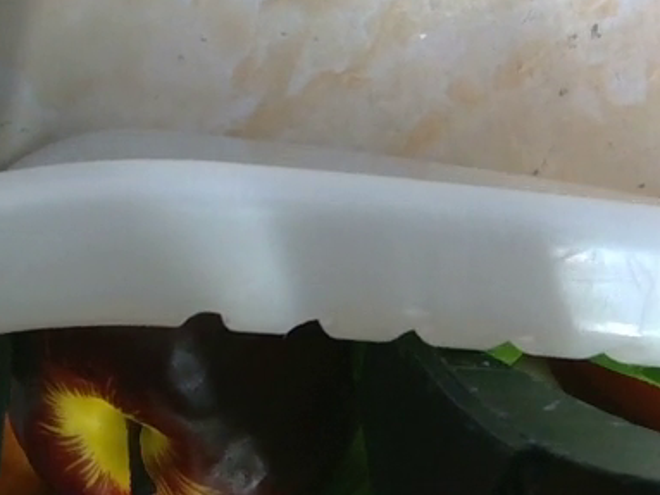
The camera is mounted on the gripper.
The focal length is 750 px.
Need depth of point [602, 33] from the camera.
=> 23.4 cm.
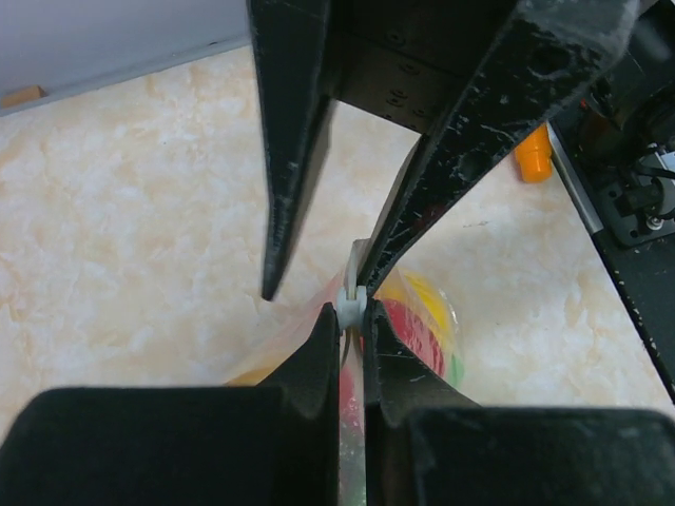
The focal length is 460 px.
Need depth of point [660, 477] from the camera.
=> 2.9 cm.
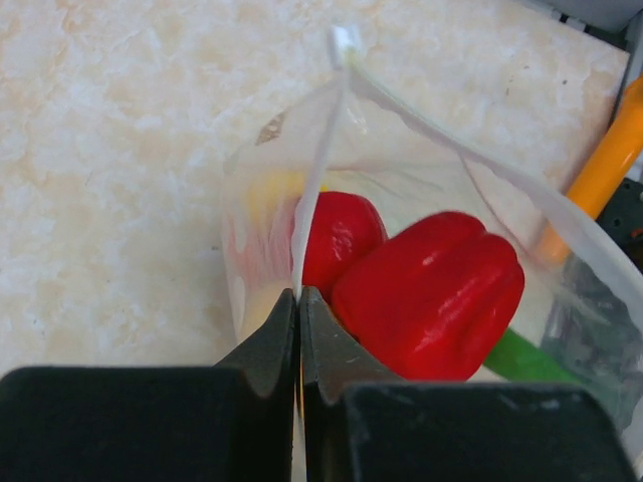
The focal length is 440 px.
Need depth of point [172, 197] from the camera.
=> 38.1 cm.
